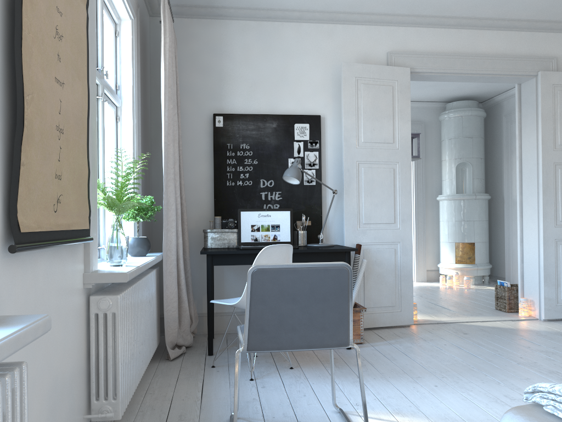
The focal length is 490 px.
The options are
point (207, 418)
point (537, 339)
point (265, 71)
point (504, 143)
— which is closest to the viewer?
point (207, 418)

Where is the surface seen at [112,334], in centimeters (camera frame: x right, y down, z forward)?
(-75, 51, 216)

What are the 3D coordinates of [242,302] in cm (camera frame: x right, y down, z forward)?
(-23, 51, 299)

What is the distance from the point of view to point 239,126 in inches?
167

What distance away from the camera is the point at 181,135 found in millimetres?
4234

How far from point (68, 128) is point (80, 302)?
2.40 feet

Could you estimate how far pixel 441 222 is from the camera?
292 inches

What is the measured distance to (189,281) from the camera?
3906 millimetres

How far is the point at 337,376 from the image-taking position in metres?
3.01

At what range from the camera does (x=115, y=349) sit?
220cm

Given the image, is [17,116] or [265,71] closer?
[17,116]

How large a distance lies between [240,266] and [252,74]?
170cm

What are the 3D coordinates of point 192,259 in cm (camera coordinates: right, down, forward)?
(-77, 34, 424)

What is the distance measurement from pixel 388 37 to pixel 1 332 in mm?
4286

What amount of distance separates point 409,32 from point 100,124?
120 inches

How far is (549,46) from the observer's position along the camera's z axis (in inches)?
184

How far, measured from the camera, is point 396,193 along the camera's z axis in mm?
4380

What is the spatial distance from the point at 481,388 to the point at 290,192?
2.21 meters

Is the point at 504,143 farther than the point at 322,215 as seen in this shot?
Yes

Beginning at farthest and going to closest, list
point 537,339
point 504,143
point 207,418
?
1. point 504,143
2. point 537,339
3. point 207,418

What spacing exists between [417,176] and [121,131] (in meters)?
5.39

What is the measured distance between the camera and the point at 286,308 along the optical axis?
195 cm

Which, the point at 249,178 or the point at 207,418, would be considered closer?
the point at 207,418
